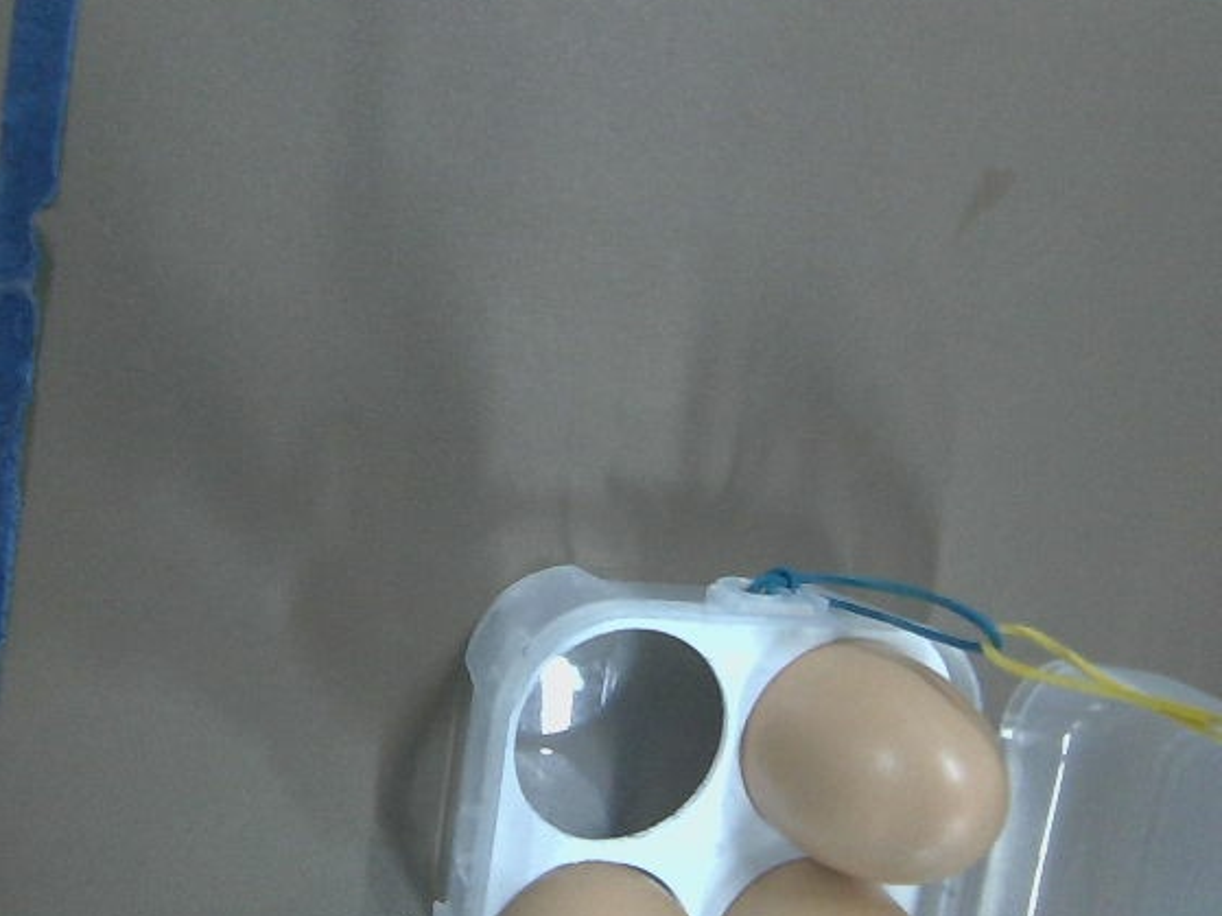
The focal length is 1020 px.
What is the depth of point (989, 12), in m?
0.223
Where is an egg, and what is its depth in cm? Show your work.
Position in the image: (868, 761)
Edge pixels: (828, 865), (927, 667)
Size in pixels = √((927 − 828)² + (865 − 667)²) = 221 px
Actual size ≈ 4.0 cm
Depth = focal length × actual size / size in pixels = 1020 × 4.0 / 221 = 18.5 cm
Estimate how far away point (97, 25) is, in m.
0.176
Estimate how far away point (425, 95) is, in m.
0.193
